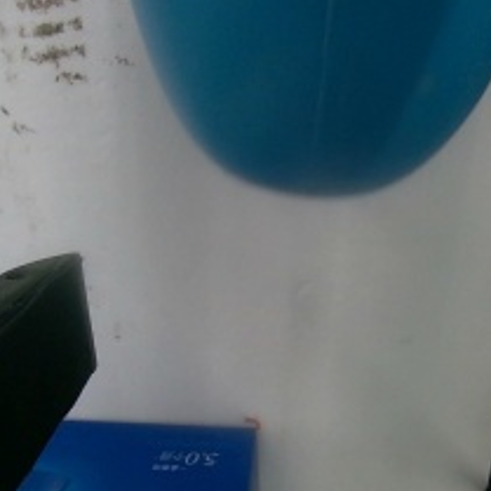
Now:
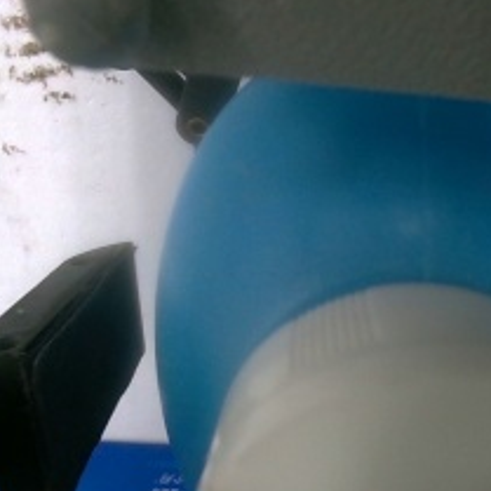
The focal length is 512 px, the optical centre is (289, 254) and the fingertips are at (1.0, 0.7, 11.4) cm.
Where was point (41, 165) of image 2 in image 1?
[50, 144]
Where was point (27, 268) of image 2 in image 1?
[32, 247]
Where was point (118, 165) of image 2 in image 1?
[127, 146]
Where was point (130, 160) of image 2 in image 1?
[138, 141]
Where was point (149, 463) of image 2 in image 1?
[147, 444]
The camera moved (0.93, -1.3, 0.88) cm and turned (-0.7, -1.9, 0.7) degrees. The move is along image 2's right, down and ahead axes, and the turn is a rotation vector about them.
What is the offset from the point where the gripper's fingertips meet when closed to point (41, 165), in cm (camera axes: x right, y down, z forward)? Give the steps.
In image 1: (50, 144)
Lens distortion: small
With the camera's turn undone = (50, 144) rotated by (0.7, 1.9, -0.7) degrees = (68, 142)
Parallax in x = 68 - 41 = 27 px
Pixels from centre = 68 - 289 = -221 px
Depth = (focal length × move right - pixels from centre × move ahead) / parallax = (512 × 0.93 - (-221) × 0.88) / 27 = (476.16 - (-194.48)) / 27 = 670.64 / 27 = 24.8 cm
Right of the camera = (x - centre x) × depth / focal length = (41 - 289) × 24.8 / 512 = -12.0 cm
Down from the camera = (y - centre y) × depth / focal length = (165 - 254) × 24.8 / 512 = -4.3 cm
Offset = (right, down, depth) - fingertips = (-12.0, -4.3, 24.8) - (1.0, 0.7, 11.4) = (-13.0, -5.0, 13.4) cm
Between the fingers? no
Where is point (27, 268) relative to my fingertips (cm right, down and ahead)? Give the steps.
In image 1: (32, 247)
Lens distortion: small
With the camera's turn undone = (32, 247) rotated by (0.7, 1.9, -0.7) degrees = (53, 244)
Parallax in x = 53 - 27 = 26 px
Pixels from centre = 53 - 289 = -236 px
Depth = (focal length × move right - pixels from centre × move ahead) / parallax = (512 × 0.93 - (-236) × 0.88) / 26 = (476.16 - (-207.68)) / 26 = 683.84 / 26 = 26.3 cm
Right of the camera ≈ -13.6 cm
Down from the camera ≈ 0.8 cm
Offset = (right, down, depth) - fingertips = (-13.6, 0.8, 26.3) - (1.0, 0.7, 11.4) = (-14.6, 0.1, 14.9) cm
Between the fingers? no
